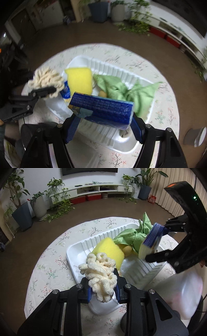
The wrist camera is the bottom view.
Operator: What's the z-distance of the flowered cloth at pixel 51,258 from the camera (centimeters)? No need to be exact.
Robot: 22 cm
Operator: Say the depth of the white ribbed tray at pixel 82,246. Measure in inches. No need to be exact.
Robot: 9 in
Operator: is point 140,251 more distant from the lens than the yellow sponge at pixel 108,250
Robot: No
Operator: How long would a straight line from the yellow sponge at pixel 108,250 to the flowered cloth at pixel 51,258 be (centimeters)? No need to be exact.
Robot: 19 cm
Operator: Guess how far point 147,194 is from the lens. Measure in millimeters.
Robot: 1810 mm
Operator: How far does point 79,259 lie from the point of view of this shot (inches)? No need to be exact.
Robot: 9 in
